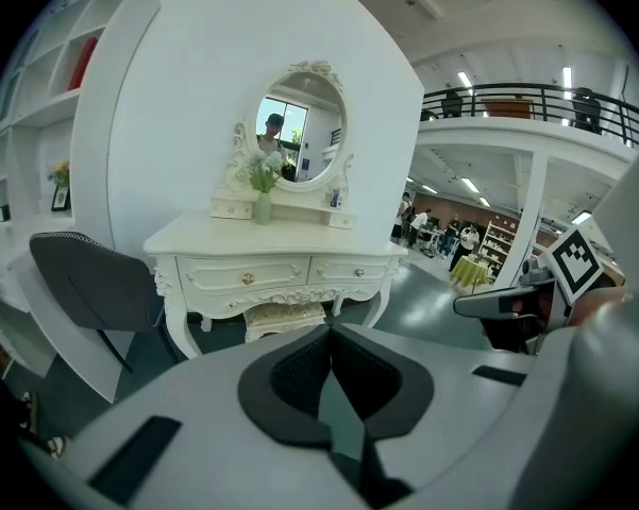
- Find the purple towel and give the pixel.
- not in frame
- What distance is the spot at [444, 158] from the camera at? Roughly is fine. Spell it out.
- two hundred ninety-nine centimetres
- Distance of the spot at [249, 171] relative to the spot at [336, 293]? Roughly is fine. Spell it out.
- fifty-nine centimetres
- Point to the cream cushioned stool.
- [284, 317]
